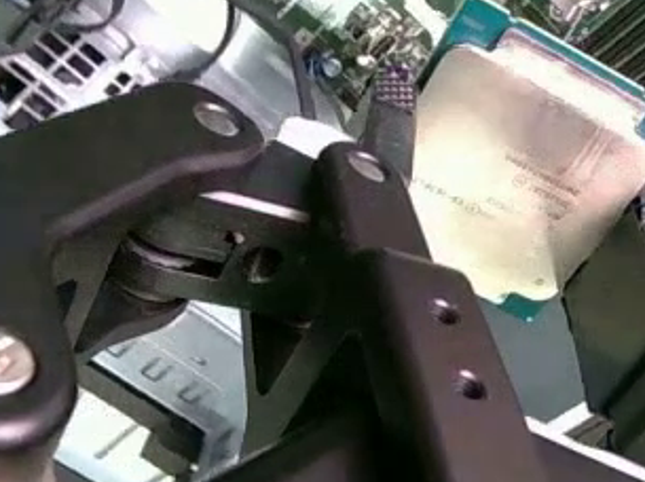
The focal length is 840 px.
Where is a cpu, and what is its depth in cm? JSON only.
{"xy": [536, 163], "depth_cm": 14.4}
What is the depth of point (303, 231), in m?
0.105
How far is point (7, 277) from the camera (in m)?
0.070
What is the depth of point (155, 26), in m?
0.370
